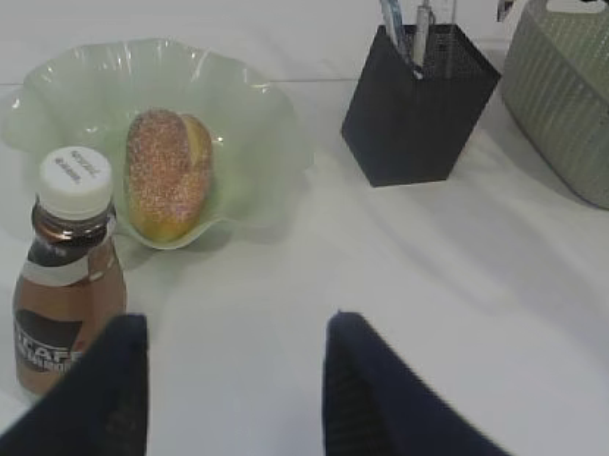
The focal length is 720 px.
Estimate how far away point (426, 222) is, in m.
0.567
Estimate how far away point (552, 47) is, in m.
0.616
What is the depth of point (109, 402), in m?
0.089
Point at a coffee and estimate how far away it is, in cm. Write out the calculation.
Position in the image: (65, 273)
Endpoints: (21, 271), (122, 271)
Size in the image = 122 - 21 = 101 px
Actual size ≈ 4.8 cm
Depth = focal length * actual size / size in the image = 720 * 4.8 / 101 = 34.2 cm
